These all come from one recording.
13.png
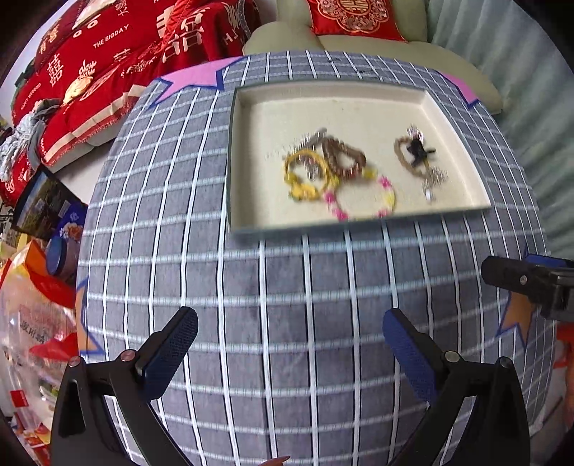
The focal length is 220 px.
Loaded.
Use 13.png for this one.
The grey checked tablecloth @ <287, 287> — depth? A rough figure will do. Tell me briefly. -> Estimated at 7 inches.
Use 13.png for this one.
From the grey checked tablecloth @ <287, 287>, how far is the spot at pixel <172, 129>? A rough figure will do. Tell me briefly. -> I'd say 11 inches.
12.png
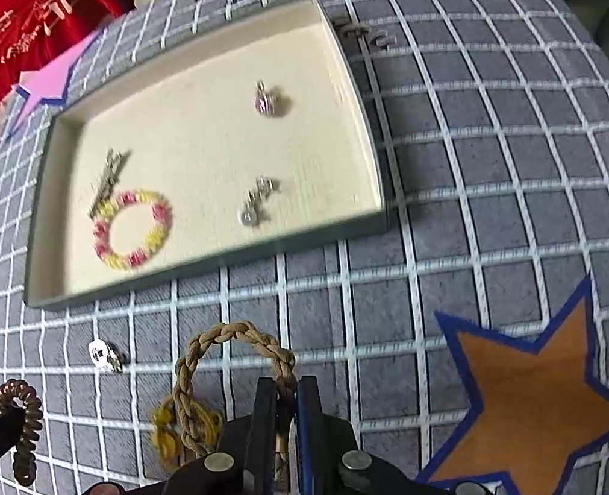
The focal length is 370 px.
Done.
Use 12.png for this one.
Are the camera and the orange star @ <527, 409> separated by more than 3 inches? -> yes
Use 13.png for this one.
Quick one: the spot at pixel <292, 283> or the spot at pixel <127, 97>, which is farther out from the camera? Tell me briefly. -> That's the spot at pixel <127, 97>.
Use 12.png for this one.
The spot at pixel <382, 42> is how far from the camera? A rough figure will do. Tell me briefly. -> Estimated at 10 inches.
